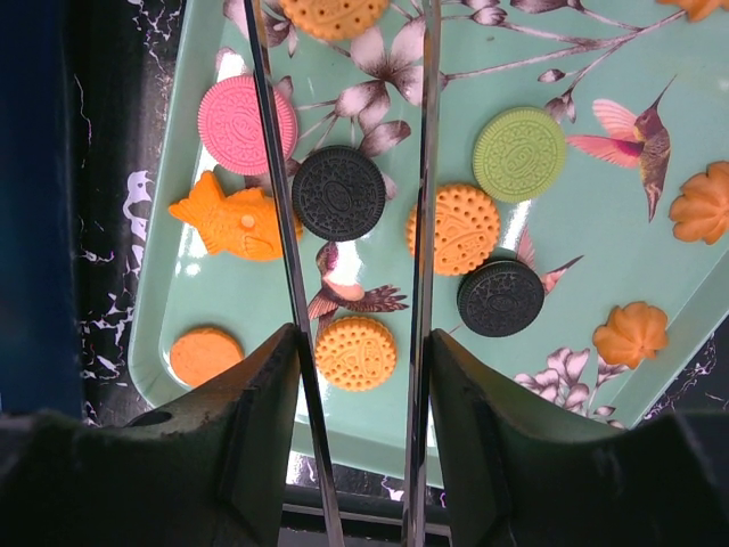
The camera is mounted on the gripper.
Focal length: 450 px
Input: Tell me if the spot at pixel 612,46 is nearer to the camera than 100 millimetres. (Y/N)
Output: N.
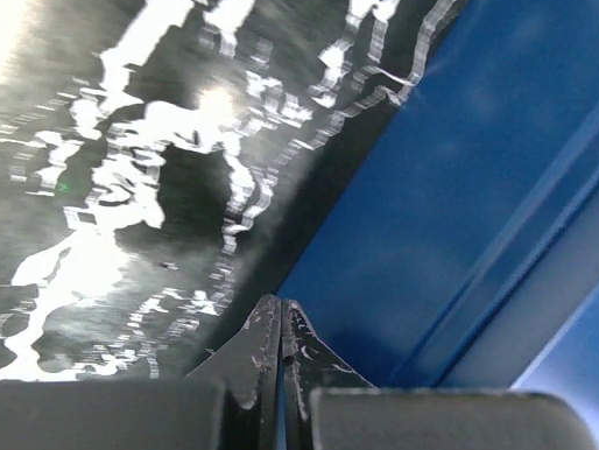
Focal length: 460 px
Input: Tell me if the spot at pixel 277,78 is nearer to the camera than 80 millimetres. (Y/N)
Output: N.
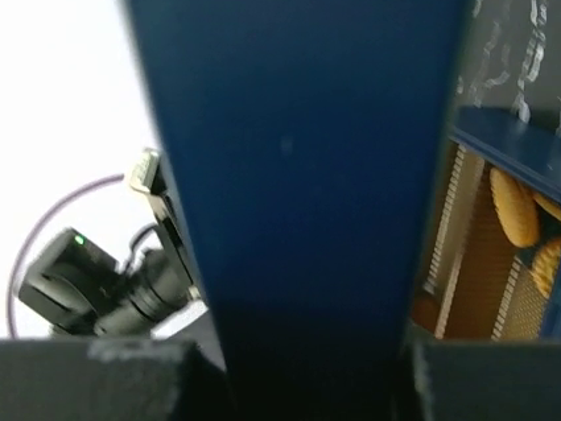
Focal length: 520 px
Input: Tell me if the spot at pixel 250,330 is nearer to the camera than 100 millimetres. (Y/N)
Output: Y.
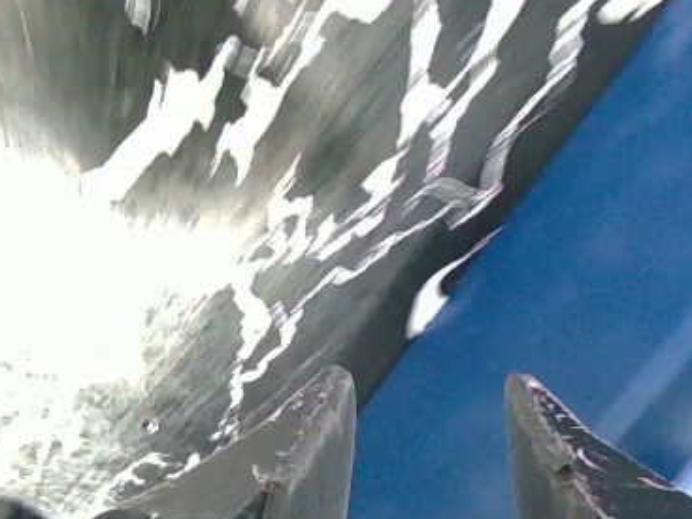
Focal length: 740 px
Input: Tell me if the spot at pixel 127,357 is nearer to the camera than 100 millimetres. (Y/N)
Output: N.
